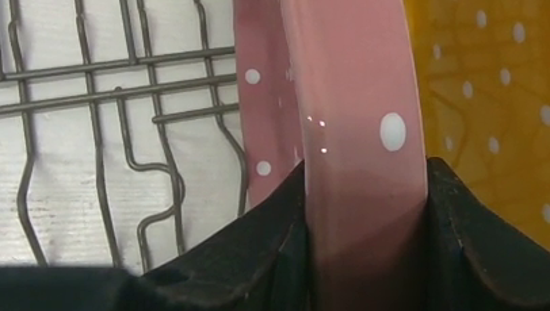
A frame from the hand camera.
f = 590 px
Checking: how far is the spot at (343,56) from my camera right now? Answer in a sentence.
Measured from the camera, the spot at (343,56) is 104 mm away.
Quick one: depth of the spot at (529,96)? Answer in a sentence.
The camera sees the spot at (529,96) at a depth of 217 mm.
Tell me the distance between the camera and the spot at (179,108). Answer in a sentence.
The distance from the camera to the spot at (179,108) is 315 mm.
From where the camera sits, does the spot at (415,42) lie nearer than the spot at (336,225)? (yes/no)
no
